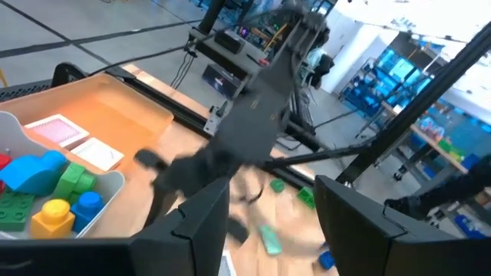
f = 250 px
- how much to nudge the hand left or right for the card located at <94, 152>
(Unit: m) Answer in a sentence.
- To line the gripper up with the card located at <94, 152>, it needs to move 0.279 meters to the left.
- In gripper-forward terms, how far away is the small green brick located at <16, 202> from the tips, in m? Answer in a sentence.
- Only counting the approach direction, the small green brick located at <16, 202> is forward of the fingertip plane by 0.165 meters.
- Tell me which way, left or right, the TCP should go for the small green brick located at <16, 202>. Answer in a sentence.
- With the gripper as reference, the small green brick located at <16, 202> sits to the left.
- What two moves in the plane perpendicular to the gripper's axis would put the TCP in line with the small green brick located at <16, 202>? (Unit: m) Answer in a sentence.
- Move the gripper 0.299 meters to the left and 0.122 meters down.
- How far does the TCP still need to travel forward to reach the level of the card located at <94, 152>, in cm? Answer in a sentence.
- The forward distance from the fingertips along the approach axis to the card located at <94, 152> is 30.2 centimeters.
